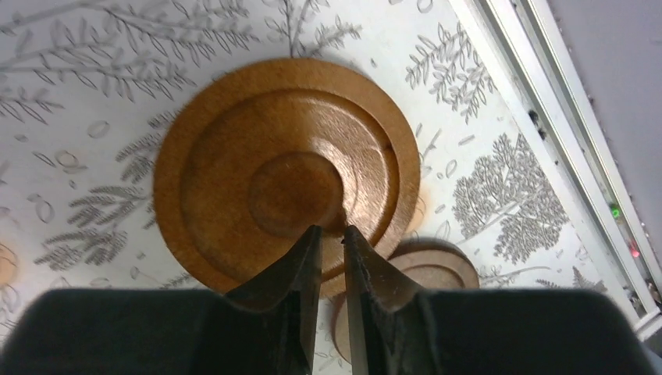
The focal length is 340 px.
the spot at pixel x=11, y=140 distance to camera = 115 millimetres.
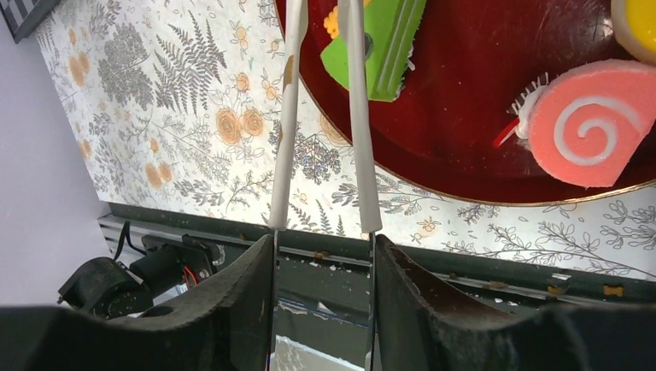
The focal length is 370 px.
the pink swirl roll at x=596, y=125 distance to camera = 172 millimetres.
